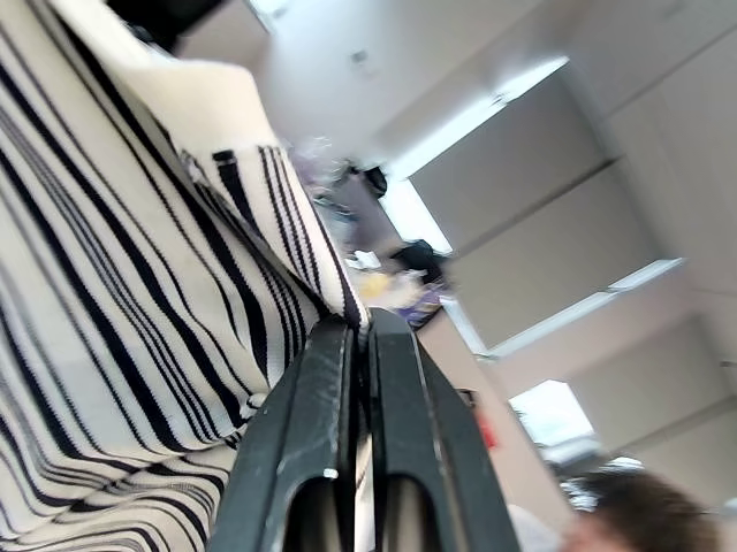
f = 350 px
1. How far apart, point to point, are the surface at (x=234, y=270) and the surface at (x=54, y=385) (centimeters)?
roughly 6.1 centimeters
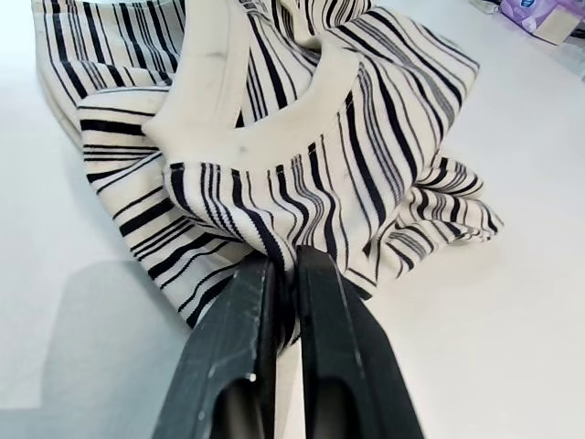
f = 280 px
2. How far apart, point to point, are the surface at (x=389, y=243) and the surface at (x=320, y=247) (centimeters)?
roughly 4.2 centimeters
